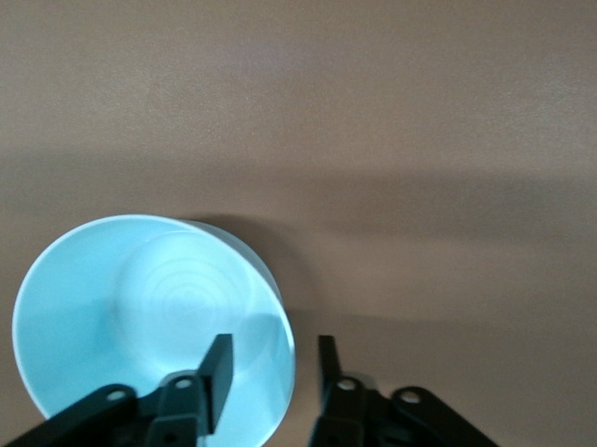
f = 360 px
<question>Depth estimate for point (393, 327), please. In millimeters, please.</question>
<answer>180 mm or so.</answer>
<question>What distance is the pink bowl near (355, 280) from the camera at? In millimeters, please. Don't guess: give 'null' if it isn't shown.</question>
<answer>null</answer>
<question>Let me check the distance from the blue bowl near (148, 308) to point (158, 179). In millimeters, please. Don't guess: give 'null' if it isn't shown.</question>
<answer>Close to 67 mm.</answer>
